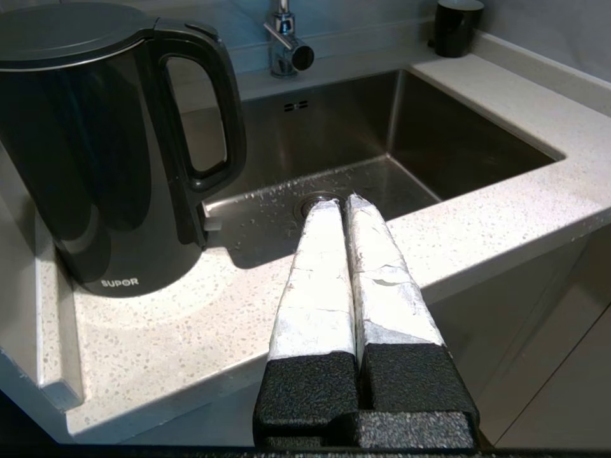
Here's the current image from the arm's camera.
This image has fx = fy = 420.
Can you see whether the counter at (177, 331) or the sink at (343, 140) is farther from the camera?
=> the sink
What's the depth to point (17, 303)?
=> 30.3 centimeters
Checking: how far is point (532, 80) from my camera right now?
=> 74.1 centimeters
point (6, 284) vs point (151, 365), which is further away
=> point (151, 365)
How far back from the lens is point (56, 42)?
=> 26.4 centimeters
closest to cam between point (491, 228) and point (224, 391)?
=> point (224, 391)
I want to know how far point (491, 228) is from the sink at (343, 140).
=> 38.1 centimeters
